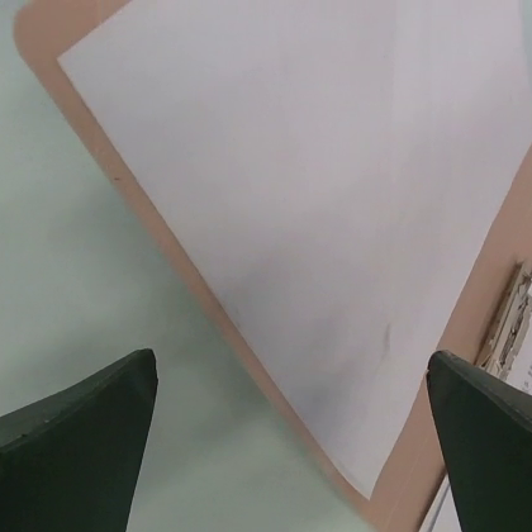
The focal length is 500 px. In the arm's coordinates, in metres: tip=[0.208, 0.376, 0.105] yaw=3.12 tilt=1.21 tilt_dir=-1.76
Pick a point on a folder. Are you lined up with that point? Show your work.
Folder: pixel (51, 25)
Spot straight below the gripper: (211, 395)
Error right in the picture ≈ -0.089 m
Error up in the picture ≈ 0.168 m
Picture right, in the arm's axes = (cos(yaw), sin(yaw)) = (cos(3.12), sin(3.12)) = (-1.000, 0.022)
Picture up, in the arm's axes = (-sin(yaw), cos(yaw)) = (-0.022, -1.000)
Move = error right * picture right + error up * picture up = -0.089 * (-1.000, 0.022) + 0.168 * (-0.022, -1.000) = (0.085, -0.170) m
Target = tip + move = (0.208, 0.376) + (0.085, -0.170) = (0.293, 0.206) m
Length of the move = sqrt(0.085^2 + (-0.170)^2) = 0.190 m
Lined up (within 0.02 m)? 0.190 >= 0.02, so no
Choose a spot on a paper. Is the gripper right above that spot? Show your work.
Paper: pixel (327, 151)
Spot straight below the gripper: (211, 395)
Error right in the picture ≈ 0.062 m
Error up in the picture ≈ 0.143 m
Picture right, in the arm's axes = (cos(yaw), sin(yaw)) = (cos(3.12), sin(3.12)) = (-1.000, 0.022)
Picture up, in the arm's axes = (-sin(yaw), cos(yaw)) = (-0.022, -1.000)
Move = error right * picture right + error up * picture up = 0.062 * (-1.000, 0.022) + 0.143 * (-0.022, -1.000) = (-0.065, -0.142) m
Target = tip + move = (0.208, 0.376) + (-0.065, -0.142) = (0.143, 0.234) m
Length of the move = sqrt((-0.065)^2 + (-0.142)^2) = 0.156 m
Lined up (within 0.02 m)? 0.156 >= 0.02, so no
